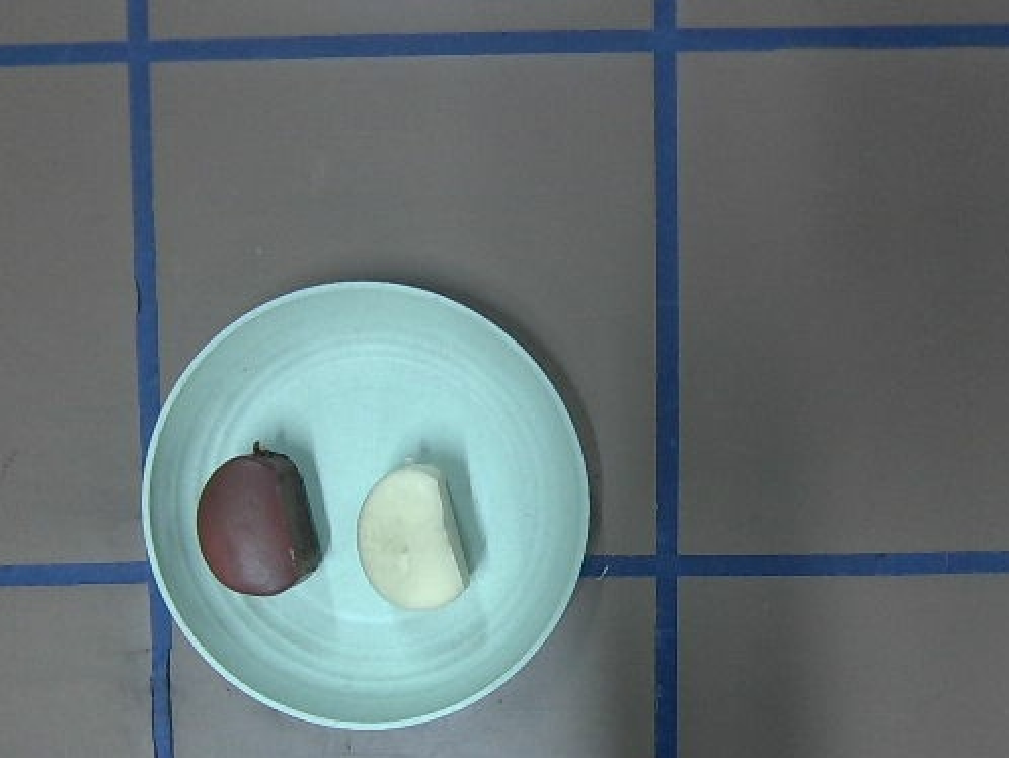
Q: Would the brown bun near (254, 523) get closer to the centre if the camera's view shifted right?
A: no
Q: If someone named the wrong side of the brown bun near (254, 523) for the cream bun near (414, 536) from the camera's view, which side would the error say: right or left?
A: left
